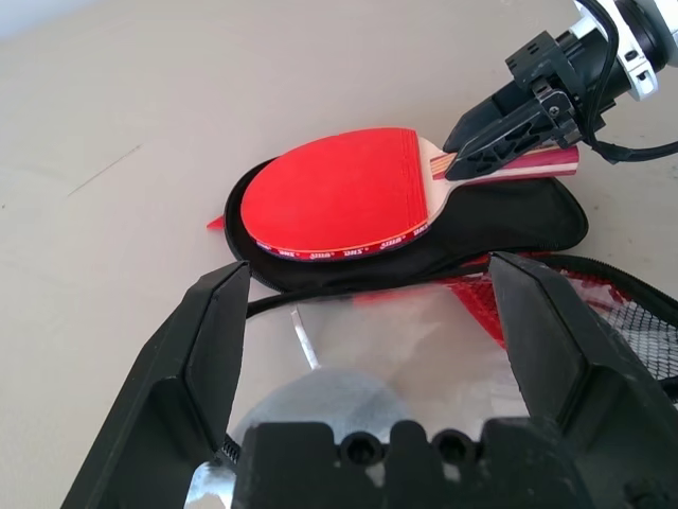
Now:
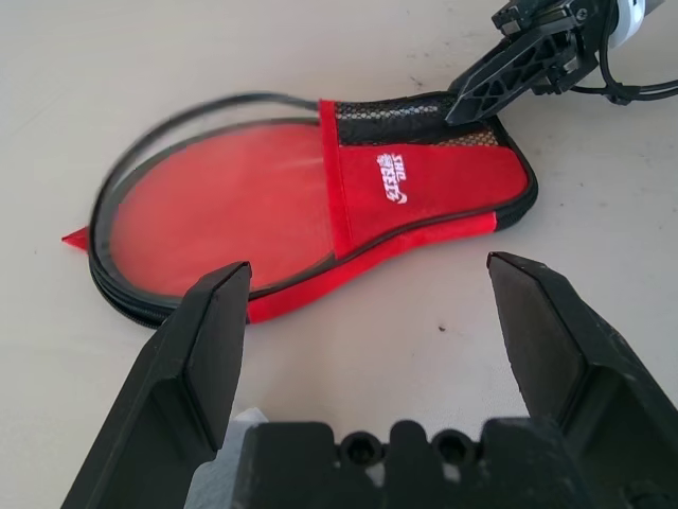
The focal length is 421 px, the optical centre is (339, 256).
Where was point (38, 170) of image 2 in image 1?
[184, 169]
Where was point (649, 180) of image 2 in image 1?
out of view
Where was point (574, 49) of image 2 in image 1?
moved
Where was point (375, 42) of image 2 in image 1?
[464, 96]
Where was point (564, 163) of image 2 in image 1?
[618, 220]
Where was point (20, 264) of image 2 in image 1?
[172, 239]
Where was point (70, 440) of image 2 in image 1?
hidden
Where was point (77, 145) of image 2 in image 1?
[214, 153]
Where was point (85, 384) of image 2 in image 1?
hidden
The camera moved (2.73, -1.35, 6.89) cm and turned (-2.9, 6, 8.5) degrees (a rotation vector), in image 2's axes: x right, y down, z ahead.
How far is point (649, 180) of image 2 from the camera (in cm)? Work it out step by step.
Match in image 1: out of view, so can't triangulate
Depth ≈ 26.2 cm
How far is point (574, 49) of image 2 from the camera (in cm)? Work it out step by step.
Match in image 1: it moved, so can't triangulate
Depth ≈ 24.8 cm
